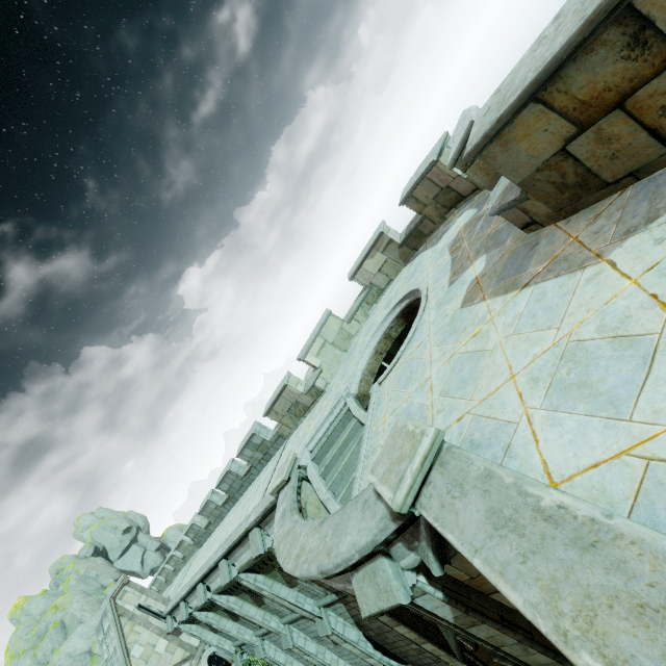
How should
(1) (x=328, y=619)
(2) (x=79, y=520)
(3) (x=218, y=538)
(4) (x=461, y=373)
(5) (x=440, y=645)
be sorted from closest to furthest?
(4) (x=461, y=373)
(5) (x=440, y=645)
(1) (x=328, y=619)
(3) (x=218, y=538)
(2) (x=79, y=520)

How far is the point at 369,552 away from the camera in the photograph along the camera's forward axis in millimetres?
3953

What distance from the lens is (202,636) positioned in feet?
63.8

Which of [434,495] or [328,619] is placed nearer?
[434,495]

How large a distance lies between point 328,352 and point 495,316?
8730 mm

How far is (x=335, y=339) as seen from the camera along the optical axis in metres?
12.8

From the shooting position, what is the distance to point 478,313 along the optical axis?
476 centimetres

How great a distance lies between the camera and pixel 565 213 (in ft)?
13.1

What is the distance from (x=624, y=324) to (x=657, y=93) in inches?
72.2

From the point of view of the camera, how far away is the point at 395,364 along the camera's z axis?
6797 millimetres

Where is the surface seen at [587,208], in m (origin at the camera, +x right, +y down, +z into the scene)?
(2.87, -1.40, 3.76)

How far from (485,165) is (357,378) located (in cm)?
622

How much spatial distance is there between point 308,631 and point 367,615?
1517 centimetres

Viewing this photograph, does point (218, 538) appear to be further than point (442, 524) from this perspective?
Yes

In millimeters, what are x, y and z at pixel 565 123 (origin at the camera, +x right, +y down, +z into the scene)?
(2177, -1963, 3117)

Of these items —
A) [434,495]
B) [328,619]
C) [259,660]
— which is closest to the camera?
[434,495]

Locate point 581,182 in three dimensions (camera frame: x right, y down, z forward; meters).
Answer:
(2.64, -1.60, 3.54)

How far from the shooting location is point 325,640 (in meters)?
15.3

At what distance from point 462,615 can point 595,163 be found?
5.62m

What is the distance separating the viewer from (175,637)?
19.4 metres

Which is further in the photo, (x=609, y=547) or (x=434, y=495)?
(x=434, y=495)

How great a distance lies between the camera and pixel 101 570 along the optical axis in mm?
36938

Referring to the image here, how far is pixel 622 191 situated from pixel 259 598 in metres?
18.8
